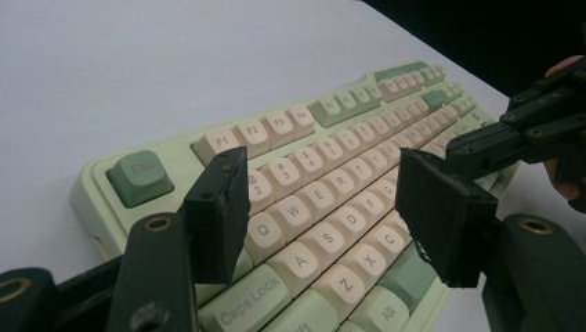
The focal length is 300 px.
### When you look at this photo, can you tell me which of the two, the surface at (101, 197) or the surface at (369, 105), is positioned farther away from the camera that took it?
The surface at (369, 105).

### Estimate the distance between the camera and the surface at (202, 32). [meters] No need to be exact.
Approx. 0.29 m.

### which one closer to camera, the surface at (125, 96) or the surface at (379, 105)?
The surface at (125, 96).

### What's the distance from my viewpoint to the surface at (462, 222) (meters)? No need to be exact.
Approx. 0.07 m.

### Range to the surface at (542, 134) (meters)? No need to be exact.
Approx. 0.17 m.

